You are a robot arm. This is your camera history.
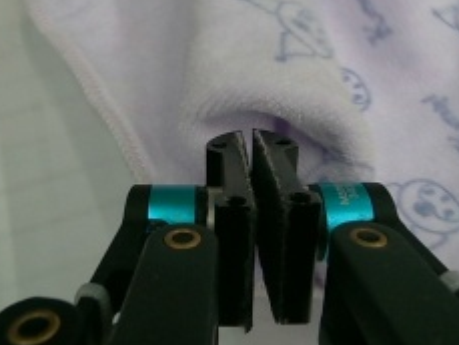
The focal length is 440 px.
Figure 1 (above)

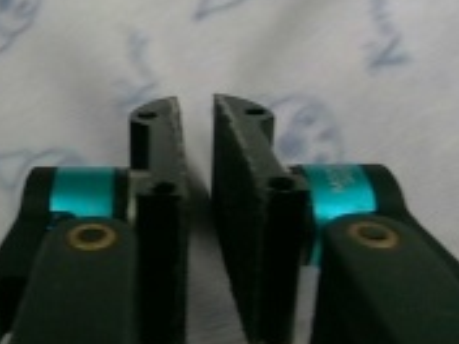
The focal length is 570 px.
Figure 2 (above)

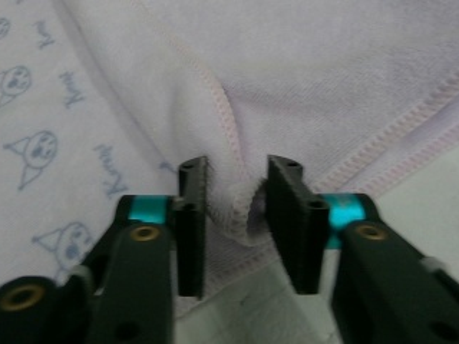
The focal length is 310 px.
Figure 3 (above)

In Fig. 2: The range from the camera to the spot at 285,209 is 7.9 cm.
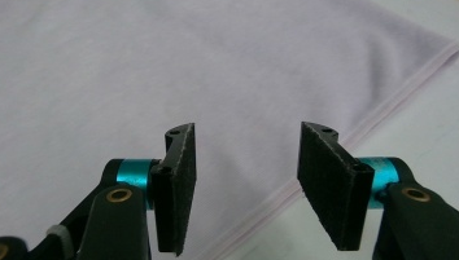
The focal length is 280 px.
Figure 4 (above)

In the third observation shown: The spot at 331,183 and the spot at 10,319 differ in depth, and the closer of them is the spot at 10,319.
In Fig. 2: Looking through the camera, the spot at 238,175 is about 8.9 cm away.
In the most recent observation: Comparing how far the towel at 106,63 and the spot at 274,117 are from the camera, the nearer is the spot at 274,117.
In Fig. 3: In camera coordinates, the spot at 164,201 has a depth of 8.3 cm.
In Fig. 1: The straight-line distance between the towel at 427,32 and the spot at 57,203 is 15.8 cm.
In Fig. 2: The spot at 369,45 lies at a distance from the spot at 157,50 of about 4.8 cm.
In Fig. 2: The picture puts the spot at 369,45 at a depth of 13.1 cm.
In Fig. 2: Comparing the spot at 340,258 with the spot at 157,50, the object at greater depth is the spot at 157,50.
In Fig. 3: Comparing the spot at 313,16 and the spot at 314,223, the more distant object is the spot at 313,16.
